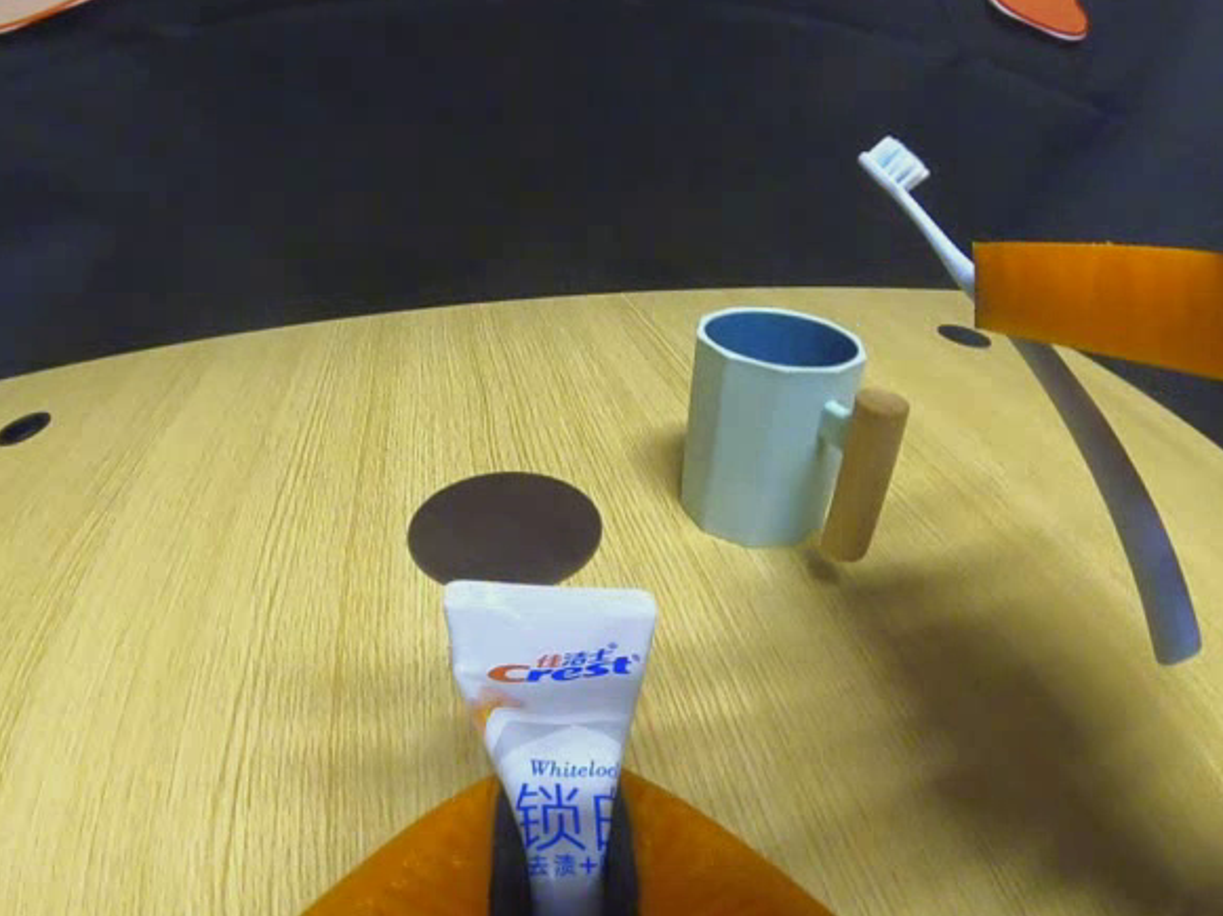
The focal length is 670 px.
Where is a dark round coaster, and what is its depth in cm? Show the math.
Position in the image: (502, 527)
Endpoints: (409, 525), (601, 529)
Span in the image = √((601 − 409)² + (529 − 525)²) = 192 px
Real span ≈ 9.4 cm
Distance from the camera = focal length × real span ÷ span in the image = 670 × 9.4 ÷ 192 = 32.8 cm
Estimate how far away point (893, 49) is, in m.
0.414
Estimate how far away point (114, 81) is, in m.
0.330
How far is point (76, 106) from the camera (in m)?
0.334
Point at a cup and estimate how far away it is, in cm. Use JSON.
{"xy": [792, 432], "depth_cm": 27.7}
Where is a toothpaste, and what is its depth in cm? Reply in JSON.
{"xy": [548, 643], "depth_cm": 15.1}
